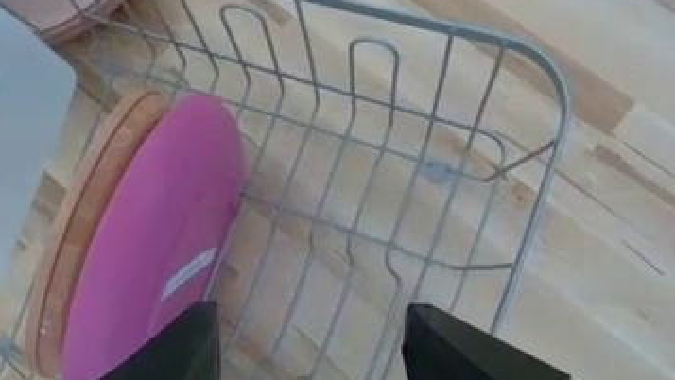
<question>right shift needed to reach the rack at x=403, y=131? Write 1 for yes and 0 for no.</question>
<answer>1</answer>
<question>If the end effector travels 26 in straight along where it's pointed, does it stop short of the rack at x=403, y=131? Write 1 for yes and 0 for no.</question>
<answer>0</answer>
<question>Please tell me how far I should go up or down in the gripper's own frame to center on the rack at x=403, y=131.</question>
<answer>down 1.3 in</answer>
